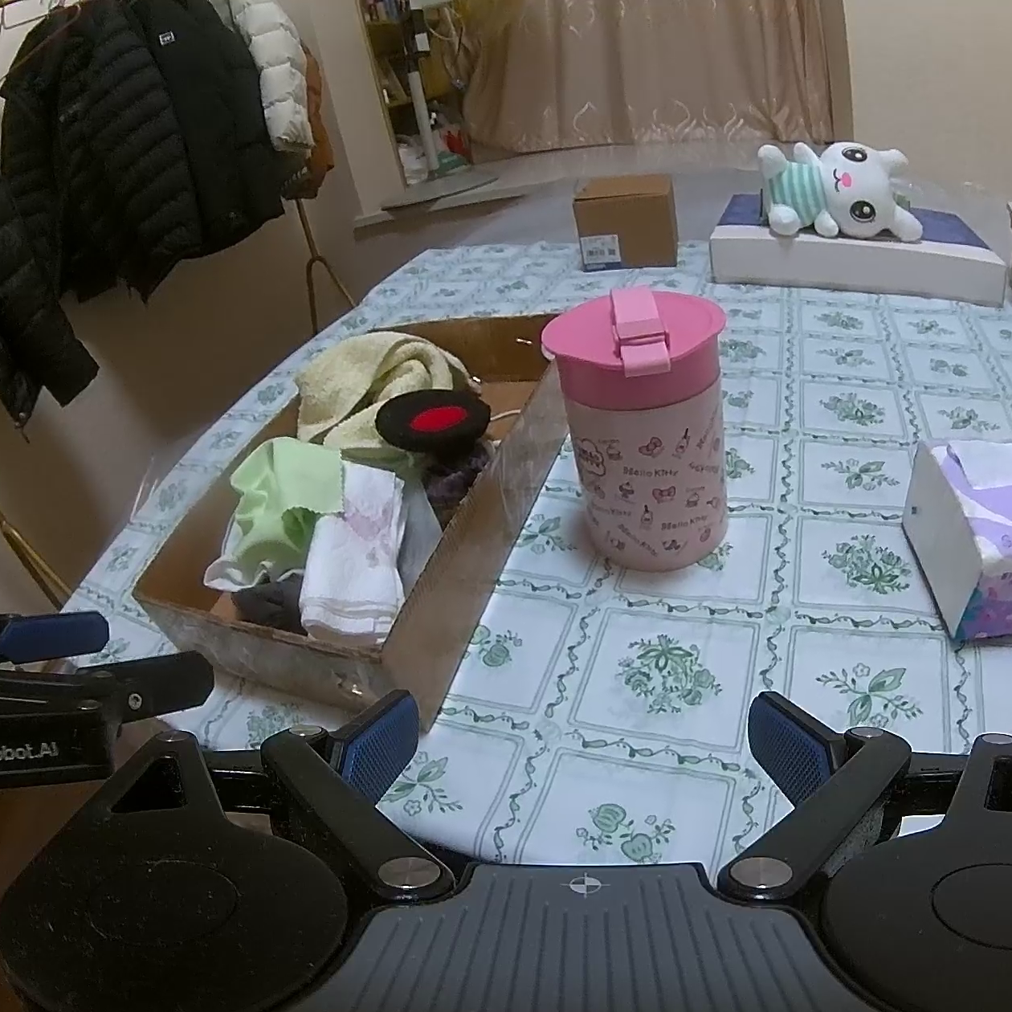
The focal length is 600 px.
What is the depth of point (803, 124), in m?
1.60
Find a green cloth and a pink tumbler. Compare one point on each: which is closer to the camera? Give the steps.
Green cloth: at (288, 483), depth ≈ 31.5 cm
Pink tumbler: at (636, 353), depth ≈ 25.3 cm
Comparison: 25.3 < 31.5
Answer: pink tumbler
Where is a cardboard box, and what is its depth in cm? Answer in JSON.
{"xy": [627, 226], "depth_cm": 68.5}
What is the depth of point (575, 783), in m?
0.26
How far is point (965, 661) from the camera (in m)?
0.26
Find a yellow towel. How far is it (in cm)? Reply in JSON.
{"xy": [365, 371], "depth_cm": 43.2}
